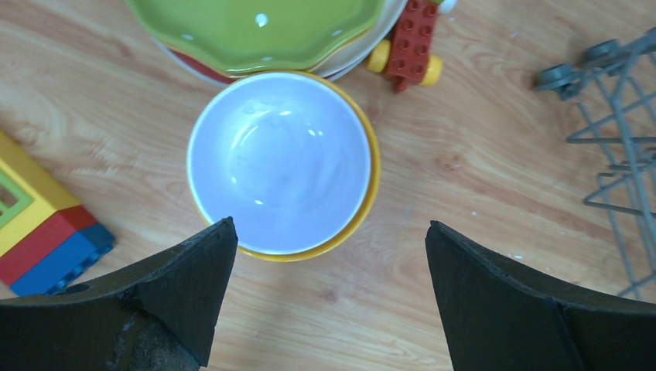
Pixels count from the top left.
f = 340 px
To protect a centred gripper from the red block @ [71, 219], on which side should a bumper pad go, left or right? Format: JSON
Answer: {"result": "left"}
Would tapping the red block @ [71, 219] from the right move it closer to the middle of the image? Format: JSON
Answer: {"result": "no"}
